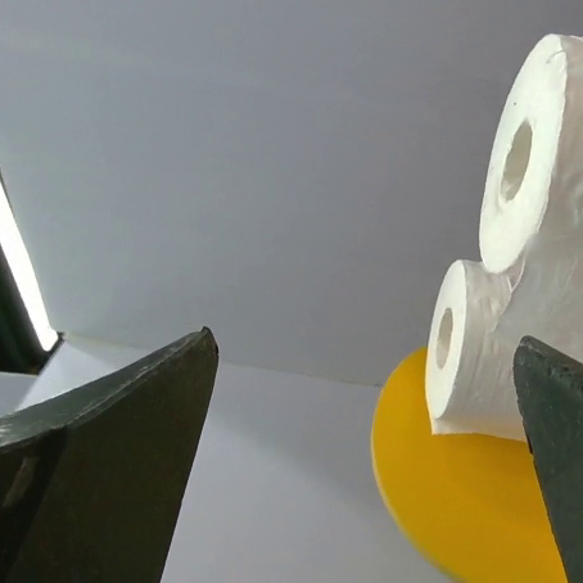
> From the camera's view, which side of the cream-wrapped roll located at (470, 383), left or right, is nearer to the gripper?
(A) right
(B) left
B
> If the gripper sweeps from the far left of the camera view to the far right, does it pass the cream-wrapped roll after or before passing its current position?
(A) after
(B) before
A
